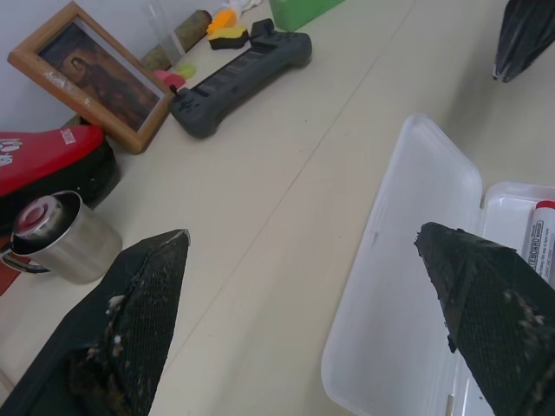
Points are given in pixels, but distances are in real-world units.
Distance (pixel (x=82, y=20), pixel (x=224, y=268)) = 43.0 centimetres.
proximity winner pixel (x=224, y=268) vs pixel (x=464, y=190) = Pixel (x=464, y=190).
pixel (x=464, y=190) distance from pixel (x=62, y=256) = 38.3 centimetres.
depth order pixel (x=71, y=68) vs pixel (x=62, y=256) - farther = Pixel (x=71, y=68).
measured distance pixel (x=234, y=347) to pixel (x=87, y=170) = 30.1 centimetres.
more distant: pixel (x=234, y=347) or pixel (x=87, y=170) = Pixel (x=87, y=170).
